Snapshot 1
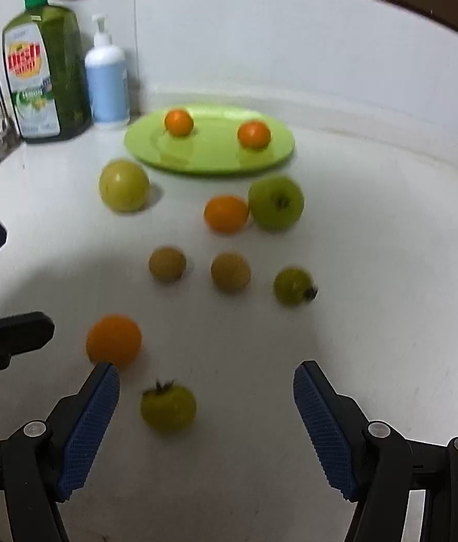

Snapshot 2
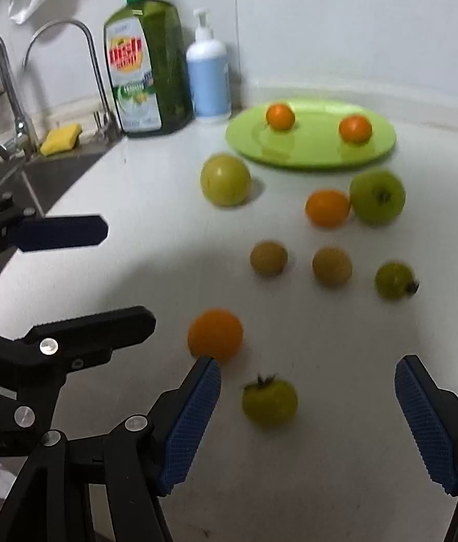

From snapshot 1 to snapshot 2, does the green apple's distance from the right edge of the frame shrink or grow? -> shrink
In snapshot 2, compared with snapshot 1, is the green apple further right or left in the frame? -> right
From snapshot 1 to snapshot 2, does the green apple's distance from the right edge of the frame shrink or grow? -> shrink
